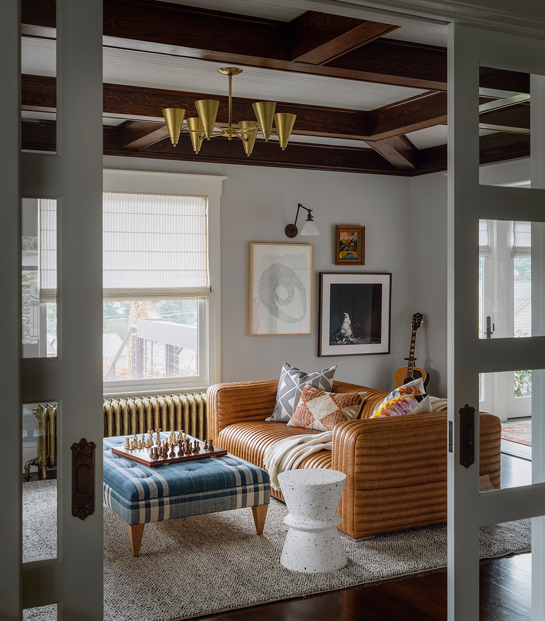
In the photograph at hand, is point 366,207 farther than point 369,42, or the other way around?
point 366,207

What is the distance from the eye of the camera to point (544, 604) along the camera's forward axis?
2.16m

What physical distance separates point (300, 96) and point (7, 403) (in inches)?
147

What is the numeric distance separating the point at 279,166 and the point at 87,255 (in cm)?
480

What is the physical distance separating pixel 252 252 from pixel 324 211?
92 centimetres

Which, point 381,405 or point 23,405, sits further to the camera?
point 381,405

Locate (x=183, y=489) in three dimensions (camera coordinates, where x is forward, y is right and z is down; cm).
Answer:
(355, -50, 102)

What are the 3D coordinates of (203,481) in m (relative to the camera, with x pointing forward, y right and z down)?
(3.62, -0.40, 0.99)

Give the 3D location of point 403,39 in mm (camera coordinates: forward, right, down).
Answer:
(3344, 701, -1454)

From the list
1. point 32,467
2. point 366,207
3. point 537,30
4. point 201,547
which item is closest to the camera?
point 32,467

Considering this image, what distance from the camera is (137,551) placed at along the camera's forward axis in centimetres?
347

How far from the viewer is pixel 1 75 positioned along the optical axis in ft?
4.41

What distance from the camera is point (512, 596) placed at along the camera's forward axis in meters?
2.86

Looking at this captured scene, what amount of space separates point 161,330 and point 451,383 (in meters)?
4.15

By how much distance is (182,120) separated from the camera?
364 centimetres

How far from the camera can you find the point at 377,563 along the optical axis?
3.38m

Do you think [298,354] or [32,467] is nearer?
[32,467]

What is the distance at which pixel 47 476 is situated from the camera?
142 cm

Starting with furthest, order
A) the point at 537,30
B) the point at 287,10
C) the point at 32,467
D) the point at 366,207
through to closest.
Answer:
the point at 366,207 → the point at 287,10 → the point at 537,30 → the point at 32,467

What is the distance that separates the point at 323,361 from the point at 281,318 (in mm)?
672

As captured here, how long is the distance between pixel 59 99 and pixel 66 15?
19cm

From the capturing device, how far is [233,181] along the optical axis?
19.4 ft

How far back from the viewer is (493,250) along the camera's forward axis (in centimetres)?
199
